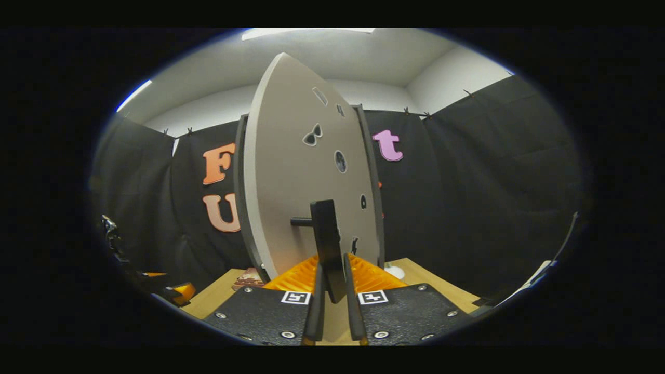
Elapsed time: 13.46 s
Q1. Say which is nearer to the lens: point (403, 170) or the door at pixel (306, 182).
A1. the door at pixel (306, 182)

Q2. Is point (395, 238) nearer to the camera than point (320, 275), or the other way round?
A2. point (320, 275)

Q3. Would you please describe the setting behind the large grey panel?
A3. A room hung with black curtains

Q4. Does the camera see point (274, 270) from a shorter distance than point (218, 141)? (yes/no)
A4. yes

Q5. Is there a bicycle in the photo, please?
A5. No

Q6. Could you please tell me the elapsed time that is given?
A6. The elapsed time given is 13.46 s.

Q7. For point (429, 127) and point (452, 145), whose distance to the camera is larger?
A7. point (429, 127)

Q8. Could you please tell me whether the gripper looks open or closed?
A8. Closed around a black handle

